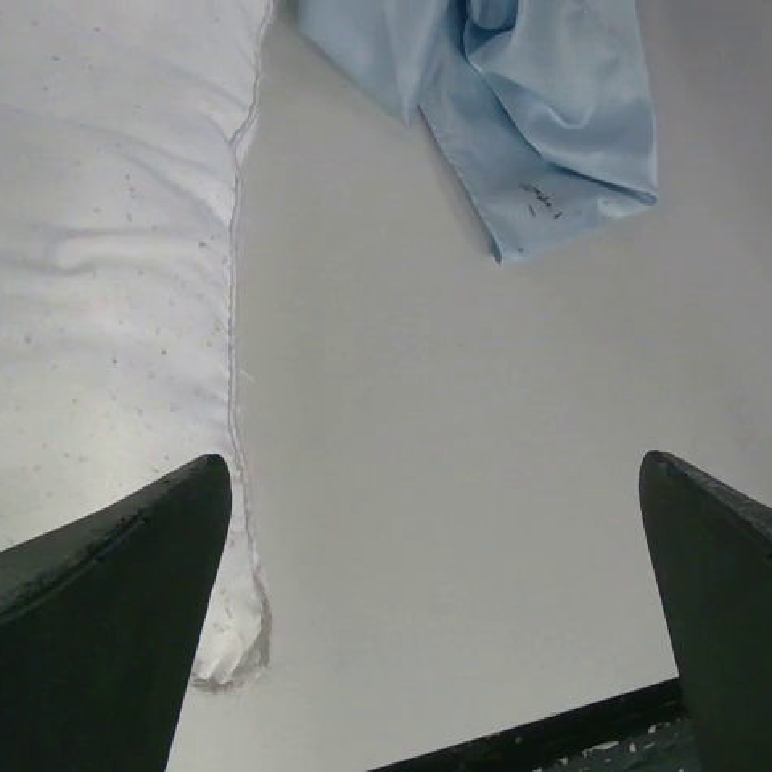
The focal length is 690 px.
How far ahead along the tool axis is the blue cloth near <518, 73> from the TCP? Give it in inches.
13.8
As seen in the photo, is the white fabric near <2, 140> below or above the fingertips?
Above
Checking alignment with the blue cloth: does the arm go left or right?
right
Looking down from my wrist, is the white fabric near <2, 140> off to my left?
Yep
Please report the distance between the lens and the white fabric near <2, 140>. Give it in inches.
8.9
